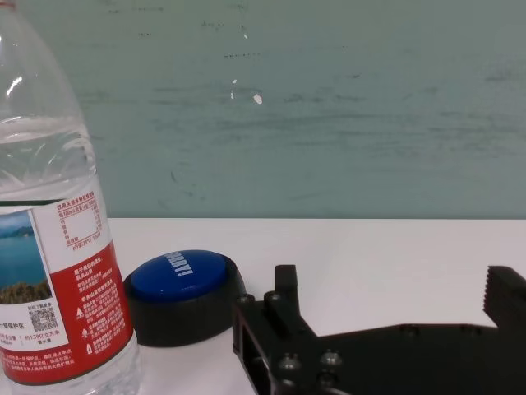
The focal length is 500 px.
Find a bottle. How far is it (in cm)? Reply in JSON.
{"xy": [68, 341], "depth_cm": 22.7}
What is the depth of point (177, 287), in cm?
31.6
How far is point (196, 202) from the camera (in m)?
0.544
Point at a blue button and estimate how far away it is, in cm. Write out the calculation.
Pixel: (177, 276)
Opposite edges: (132, 283), (225, 269)
Size in pixels = sqrt((225 - 132)^2 + (283 - 269)^2) = 94 px
Physical size ≈ 6.2 cm
Distance from the camera = focal length * physical size / size in pixels = 500 * 6.2 / 94 = 33.0 cm
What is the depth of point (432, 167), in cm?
46.2
